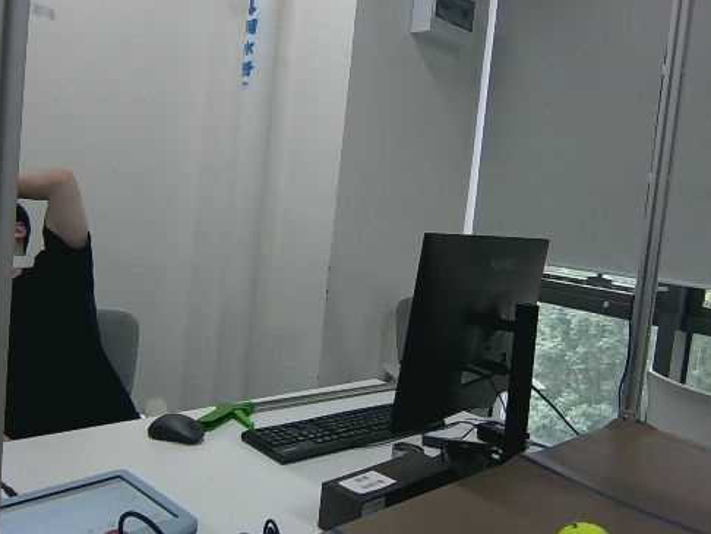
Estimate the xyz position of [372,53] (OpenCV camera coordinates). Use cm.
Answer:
(6.3, -79.3, 250.8)

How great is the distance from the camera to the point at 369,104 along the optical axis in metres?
2.530

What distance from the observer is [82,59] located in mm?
2451

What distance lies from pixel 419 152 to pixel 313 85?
1.664 feet

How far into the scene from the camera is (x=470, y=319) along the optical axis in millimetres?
1177

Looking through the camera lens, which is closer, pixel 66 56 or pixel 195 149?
pixel 66 56

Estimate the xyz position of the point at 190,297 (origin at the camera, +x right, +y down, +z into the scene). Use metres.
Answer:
(-0.688, 0.128, 2.870)

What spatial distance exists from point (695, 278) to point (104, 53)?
7.544ft

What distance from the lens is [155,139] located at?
8.743 feet

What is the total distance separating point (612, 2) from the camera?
2.606 m

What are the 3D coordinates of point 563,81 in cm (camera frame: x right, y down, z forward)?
(84.9, -75.7, 273.1)

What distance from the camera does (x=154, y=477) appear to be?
43.99 inches

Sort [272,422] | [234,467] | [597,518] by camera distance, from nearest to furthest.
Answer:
[597,518] → [234,467] → [272,422]

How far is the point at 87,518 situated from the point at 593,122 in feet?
7.709

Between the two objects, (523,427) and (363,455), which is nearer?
(523,427)

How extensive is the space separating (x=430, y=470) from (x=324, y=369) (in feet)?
4.757

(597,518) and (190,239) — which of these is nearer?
(597,518)

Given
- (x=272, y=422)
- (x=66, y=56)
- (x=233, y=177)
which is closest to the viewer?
(x=272, y=422)

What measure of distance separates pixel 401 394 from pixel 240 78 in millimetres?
1986

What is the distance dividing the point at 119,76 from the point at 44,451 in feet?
5.705

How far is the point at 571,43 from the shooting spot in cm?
271.4

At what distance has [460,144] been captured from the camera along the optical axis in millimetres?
2917

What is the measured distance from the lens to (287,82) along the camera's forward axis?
8.635ft
